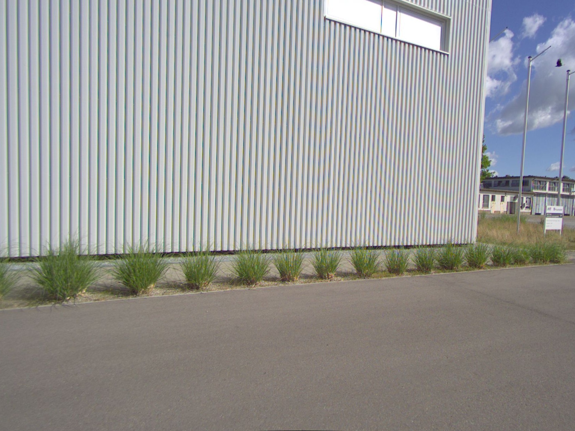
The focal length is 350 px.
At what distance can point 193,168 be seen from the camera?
7664 mm

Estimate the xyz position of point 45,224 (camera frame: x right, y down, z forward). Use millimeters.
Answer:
(-4358, 161, 6582)

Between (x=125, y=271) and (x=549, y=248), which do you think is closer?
(x=125, y=271)

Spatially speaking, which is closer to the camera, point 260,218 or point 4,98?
point 4,98

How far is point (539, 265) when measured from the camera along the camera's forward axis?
26.2ft

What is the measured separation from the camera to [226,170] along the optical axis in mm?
7861

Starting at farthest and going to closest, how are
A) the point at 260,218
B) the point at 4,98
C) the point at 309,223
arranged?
1. the point at 309,223
2. the point at 260,218
3. the point at 4,98

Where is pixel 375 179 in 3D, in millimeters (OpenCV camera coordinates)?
(2404, -961, 9564)

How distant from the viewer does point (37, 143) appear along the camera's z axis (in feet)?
21.1

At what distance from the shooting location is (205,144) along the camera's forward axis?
7.67 meters

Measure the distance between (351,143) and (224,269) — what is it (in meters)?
4.86

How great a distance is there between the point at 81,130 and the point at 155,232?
2247 mm

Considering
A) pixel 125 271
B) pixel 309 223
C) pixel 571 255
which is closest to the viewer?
pixel 125 271

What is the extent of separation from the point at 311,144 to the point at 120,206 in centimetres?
442

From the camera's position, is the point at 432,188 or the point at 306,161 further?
the point at 432,188

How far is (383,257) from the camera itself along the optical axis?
7.00 m

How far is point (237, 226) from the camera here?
26.4 ft

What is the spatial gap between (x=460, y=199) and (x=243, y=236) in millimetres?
7114

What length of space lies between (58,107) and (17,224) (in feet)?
6.96

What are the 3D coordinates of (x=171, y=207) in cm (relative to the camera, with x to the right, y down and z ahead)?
(-238, -17, 740)

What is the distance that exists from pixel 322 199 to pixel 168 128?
391 cm

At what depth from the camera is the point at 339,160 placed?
9011mm

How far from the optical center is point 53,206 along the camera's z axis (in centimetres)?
659
